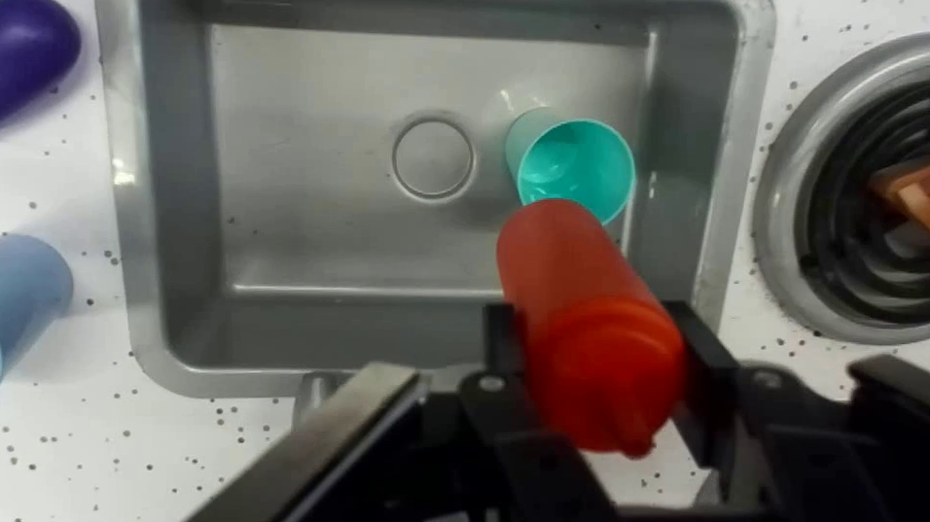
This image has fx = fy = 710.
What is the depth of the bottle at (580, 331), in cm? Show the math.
Real span ≈ 3.0 cm
Opposite edges: (522, 347), (666, 308)
Apparent span = √((666 − 522)² + (347 − 308)²) = 149 px
Depth = focal length × real span / apparent span = 710 × 3.0 / 149 = 14.3 cm
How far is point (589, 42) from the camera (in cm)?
33.1
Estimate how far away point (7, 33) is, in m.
0.233
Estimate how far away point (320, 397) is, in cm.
27.9
